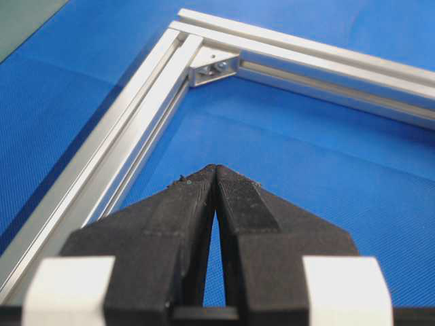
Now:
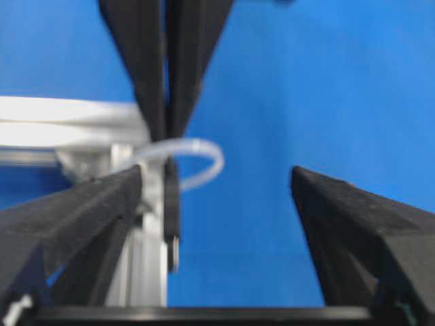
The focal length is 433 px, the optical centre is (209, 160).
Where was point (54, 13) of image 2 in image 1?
[431, 24]
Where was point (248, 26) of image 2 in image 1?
out of view
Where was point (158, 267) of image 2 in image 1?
out of view
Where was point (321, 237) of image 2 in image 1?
on the gripper
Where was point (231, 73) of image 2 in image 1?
out of view
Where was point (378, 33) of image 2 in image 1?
out of view
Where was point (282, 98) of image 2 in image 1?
out of view
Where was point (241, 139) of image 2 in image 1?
out of view
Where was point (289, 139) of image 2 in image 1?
out of view
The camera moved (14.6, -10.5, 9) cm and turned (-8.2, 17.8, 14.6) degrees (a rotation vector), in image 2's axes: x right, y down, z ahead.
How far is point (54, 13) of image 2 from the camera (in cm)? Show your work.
In image 1: (431, 24)
Lens distortion: small
Without the rotation = (431, 24) rotated by (8.2, -17.8, -14.6) degrees = (243, -66)
Parallax in x = 243 − 54 = 189 px
Pixels from centre = 243 − 209 = 34 px
Depth = (focal length × move right − pixels from centre × move ahead) / parallax = (433 × 14.6 − 34 × 9) / 189 = (6321.8 − 306) / 189 = 6015.8 / 189 = 31.8 cm
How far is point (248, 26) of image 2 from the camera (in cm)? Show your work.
In image 1: out of view, so can't triangulate
Depth ≈ 33.6 cm
